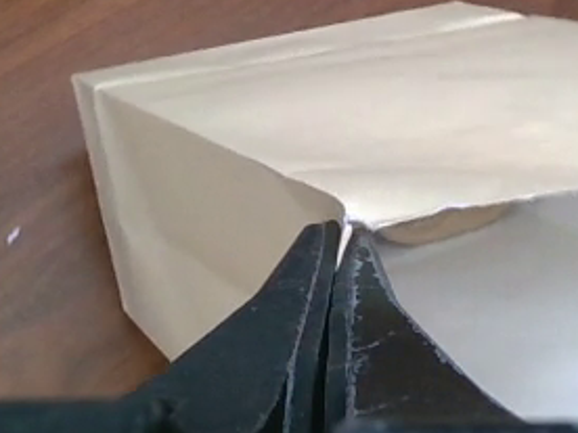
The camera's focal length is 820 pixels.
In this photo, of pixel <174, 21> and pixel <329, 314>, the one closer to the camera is pixel <329, 314>.
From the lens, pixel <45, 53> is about 17 inches away.
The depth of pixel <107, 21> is 18 inches.
